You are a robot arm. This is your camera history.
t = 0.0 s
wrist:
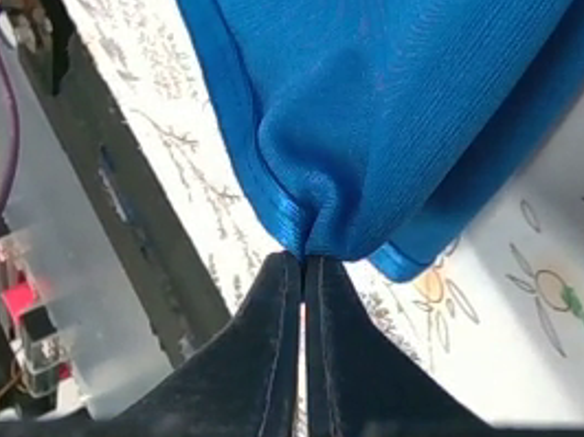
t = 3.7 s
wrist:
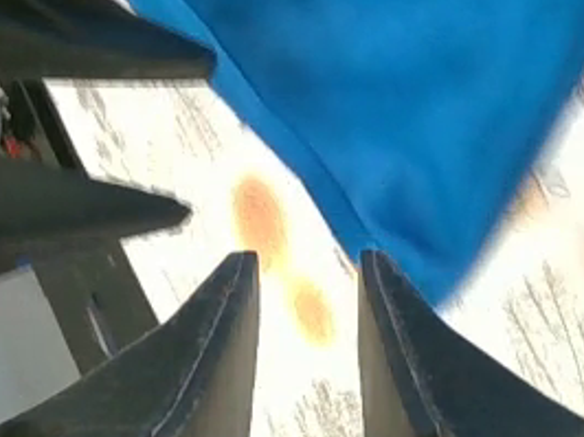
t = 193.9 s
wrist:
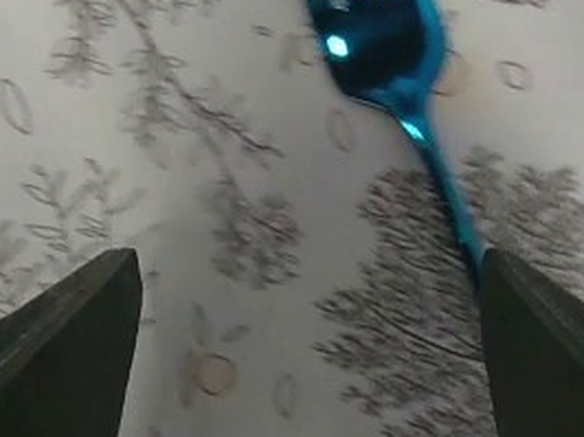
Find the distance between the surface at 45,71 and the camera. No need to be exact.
17 centimeters.
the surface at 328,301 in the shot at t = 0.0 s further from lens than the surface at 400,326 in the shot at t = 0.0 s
No.
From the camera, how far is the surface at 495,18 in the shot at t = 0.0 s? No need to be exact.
12 centimeters.
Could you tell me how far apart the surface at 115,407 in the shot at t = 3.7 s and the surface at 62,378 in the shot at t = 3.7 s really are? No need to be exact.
51 centimeters.
